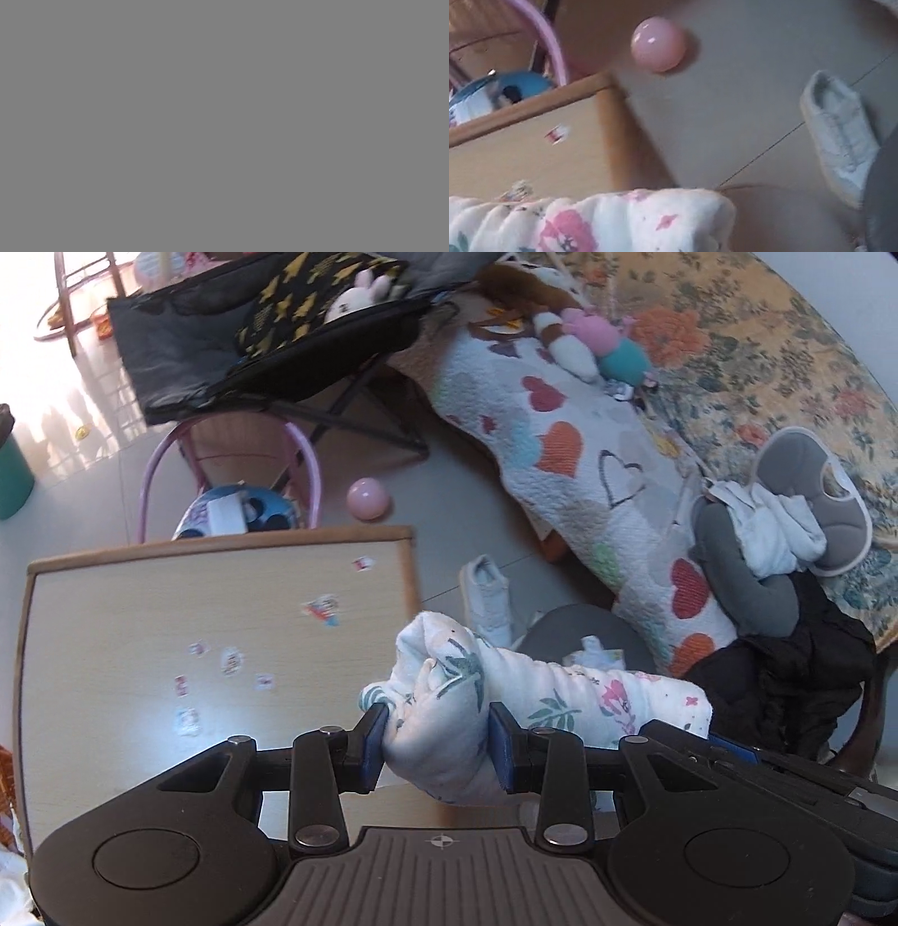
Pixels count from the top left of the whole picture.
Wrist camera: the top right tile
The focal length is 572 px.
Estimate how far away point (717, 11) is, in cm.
110.0
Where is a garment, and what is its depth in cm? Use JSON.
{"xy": [561, 246], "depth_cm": 14.7}
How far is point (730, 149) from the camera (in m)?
0.964
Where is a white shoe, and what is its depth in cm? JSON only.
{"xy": [837, 124], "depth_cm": 86.7}
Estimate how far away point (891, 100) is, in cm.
92.8
